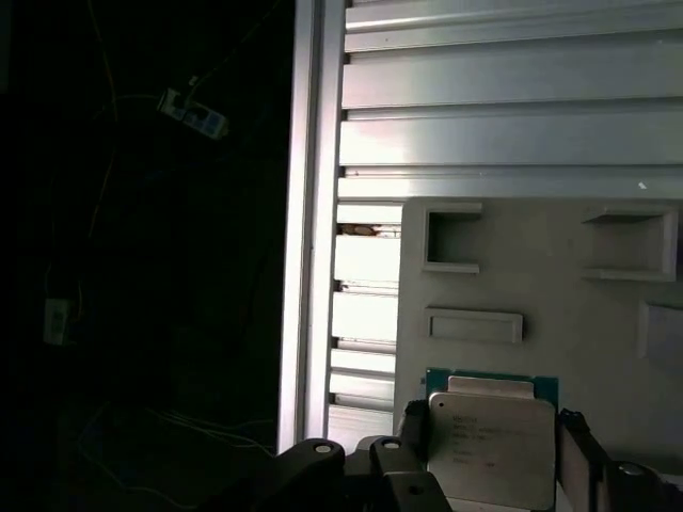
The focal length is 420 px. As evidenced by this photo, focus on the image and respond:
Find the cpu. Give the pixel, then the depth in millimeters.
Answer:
[491,453], 152 millimeters

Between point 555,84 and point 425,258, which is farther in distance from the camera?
point 555,84

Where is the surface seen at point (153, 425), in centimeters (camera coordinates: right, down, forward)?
(-57.1, 49.3, 128.5)

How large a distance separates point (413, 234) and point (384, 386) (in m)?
0.11

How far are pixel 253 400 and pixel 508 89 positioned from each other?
3.667 ft

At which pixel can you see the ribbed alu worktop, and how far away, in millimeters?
(502, 140), 269 millimeters

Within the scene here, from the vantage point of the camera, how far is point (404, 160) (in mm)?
285

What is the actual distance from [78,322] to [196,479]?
61.8cm

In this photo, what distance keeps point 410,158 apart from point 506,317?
0.12 meters

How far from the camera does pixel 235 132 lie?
1.19m

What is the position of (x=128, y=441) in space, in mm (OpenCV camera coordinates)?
(-659, 553, 1309)

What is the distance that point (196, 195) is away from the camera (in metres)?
1.22

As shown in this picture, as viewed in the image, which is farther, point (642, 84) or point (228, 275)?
point (228, 275)

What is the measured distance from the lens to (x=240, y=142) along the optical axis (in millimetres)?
1190

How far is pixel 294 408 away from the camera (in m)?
0.30

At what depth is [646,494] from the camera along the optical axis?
0.330 ft

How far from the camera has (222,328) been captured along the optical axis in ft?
3.99

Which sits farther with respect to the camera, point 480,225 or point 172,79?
point 172,79

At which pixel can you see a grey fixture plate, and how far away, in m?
[512,289], 0.261 m

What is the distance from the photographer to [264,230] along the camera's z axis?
1.18 metres
